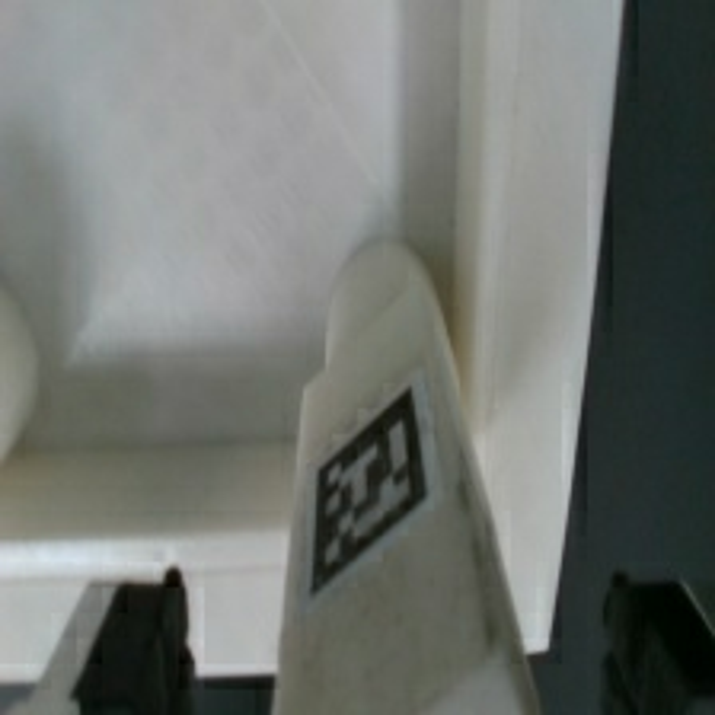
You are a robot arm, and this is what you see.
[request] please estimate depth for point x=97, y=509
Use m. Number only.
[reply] 0.136
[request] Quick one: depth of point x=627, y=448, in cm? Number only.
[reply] 15.9
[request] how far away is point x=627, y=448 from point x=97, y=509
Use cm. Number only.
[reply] 15.6
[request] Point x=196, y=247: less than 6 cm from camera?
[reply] no
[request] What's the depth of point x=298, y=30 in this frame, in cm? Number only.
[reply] 12.5
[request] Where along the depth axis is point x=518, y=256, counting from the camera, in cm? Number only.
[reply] 11.3
